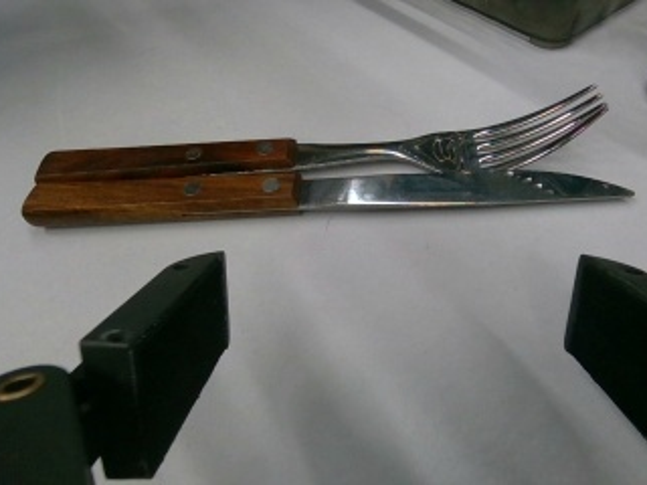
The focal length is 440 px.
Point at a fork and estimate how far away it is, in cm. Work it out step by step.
Position in the image: (500, 146)
Opposite edges: (127, 179), (592, 122)
Size in the image = √((592 - 127)² + (179 - 122)²) = 468 px
Actual size ≈ 15.9 cm
Distance = focal length · actual size / size in the image = 440 · 15.9 / 468 = 14.9 cm
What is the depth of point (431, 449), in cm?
10.3
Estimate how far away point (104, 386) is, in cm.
6.1
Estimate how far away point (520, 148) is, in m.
0.150
